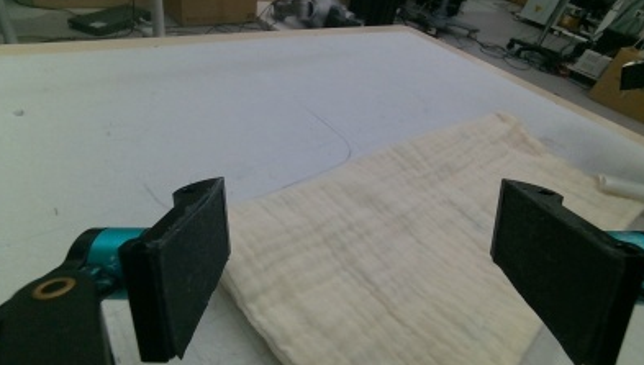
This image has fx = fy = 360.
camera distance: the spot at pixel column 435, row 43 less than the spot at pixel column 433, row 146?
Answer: no
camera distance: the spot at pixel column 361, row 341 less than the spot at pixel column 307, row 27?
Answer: yes
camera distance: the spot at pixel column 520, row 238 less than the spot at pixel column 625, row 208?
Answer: yes
